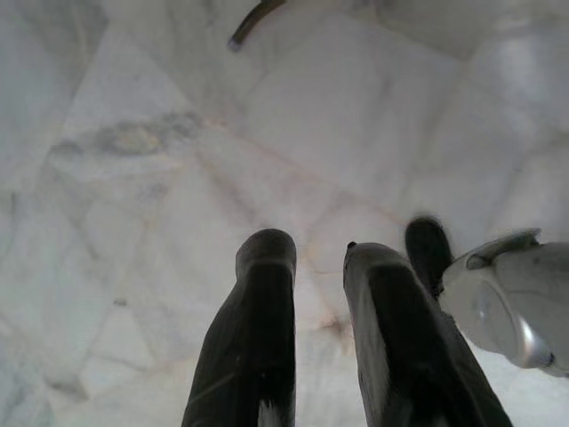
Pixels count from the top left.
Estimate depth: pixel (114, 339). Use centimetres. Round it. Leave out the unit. 75
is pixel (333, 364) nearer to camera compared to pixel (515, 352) No.
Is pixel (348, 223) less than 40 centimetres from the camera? No.
